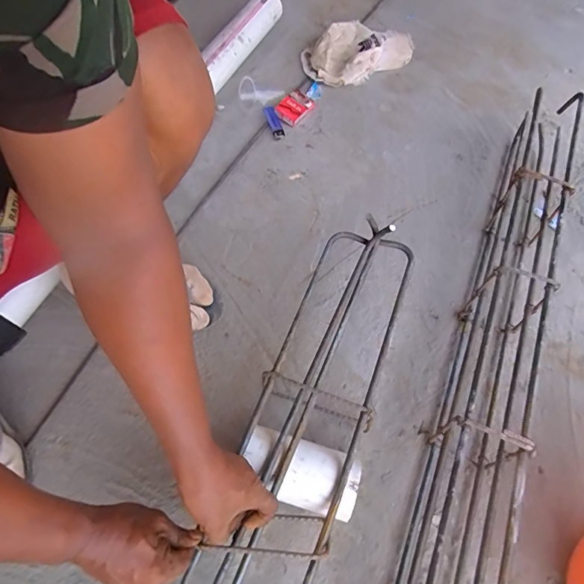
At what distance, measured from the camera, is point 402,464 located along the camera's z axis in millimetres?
593

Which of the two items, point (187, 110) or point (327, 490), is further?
point (327, 490)

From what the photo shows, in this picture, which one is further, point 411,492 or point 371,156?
point 371,156

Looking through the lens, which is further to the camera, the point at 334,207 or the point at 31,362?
the point at 334,207

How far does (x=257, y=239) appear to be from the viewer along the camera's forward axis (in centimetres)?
80.1

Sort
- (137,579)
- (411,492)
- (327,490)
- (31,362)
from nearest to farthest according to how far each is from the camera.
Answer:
(137,579)
(327,490)
(411,492)
(31,362)

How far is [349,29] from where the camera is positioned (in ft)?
3.742

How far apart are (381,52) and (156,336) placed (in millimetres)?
1083

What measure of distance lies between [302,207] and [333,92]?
39.4 cm

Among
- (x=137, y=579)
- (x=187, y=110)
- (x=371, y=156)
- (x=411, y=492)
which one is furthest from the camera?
(x=371, y=156)

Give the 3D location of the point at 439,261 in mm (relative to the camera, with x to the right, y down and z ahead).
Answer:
(275, -58, 773)

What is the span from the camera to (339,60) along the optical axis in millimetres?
1098

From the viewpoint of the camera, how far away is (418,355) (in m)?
0.678

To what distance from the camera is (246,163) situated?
89.2cm

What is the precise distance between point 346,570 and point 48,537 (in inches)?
14.09

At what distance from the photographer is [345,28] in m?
1.131

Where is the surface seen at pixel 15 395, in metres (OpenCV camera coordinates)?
(-0.421, 0.157, 0.631)

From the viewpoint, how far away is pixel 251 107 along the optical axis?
958 millimetres

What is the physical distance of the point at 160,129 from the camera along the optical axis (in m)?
0.342

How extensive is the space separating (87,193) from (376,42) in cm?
110.9

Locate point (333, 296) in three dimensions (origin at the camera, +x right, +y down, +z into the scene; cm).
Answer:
(7.3, 0.9, 72.8)

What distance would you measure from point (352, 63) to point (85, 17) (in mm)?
986

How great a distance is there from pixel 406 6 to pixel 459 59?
293 mm
